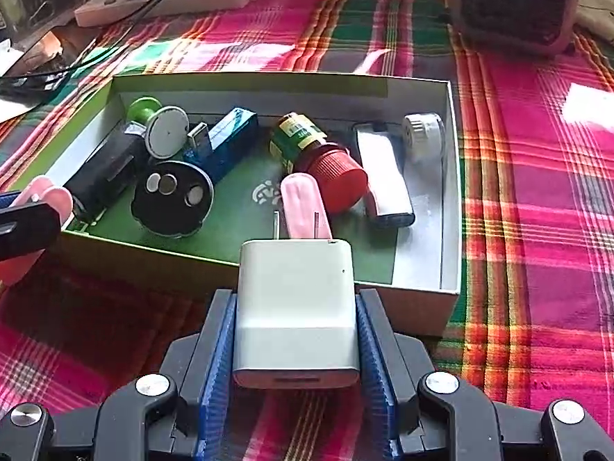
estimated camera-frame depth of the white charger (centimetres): 11.0
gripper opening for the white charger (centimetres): 3.2
